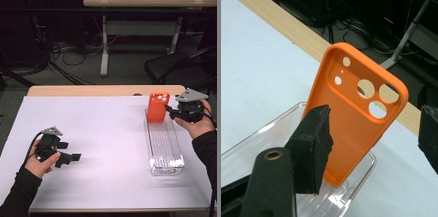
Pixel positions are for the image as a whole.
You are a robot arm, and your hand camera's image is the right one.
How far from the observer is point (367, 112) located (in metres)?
0.166

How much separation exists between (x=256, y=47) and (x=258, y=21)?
86 mm

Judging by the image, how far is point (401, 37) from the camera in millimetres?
1815

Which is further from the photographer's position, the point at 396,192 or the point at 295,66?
the point at 295,66

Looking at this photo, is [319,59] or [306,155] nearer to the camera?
[306,155]

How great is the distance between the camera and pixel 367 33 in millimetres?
1840

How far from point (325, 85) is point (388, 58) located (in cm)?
164.2

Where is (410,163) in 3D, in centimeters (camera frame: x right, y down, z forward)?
(12.2, 8.3, 28.2)

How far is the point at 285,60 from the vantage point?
35.9 cm

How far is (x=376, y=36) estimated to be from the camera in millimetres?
1840

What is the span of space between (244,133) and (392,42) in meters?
1.852

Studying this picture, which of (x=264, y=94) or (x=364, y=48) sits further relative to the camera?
(x=364, y=48)

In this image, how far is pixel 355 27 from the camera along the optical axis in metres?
1.855

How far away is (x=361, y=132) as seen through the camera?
17.4cm

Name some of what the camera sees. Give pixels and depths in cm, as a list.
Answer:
- orange case (357, 122): 17.3 cm

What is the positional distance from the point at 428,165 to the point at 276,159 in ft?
0.945

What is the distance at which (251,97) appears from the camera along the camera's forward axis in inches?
11.48

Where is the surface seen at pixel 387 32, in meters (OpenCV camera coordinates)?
(0.582, -0.776, 1.926)
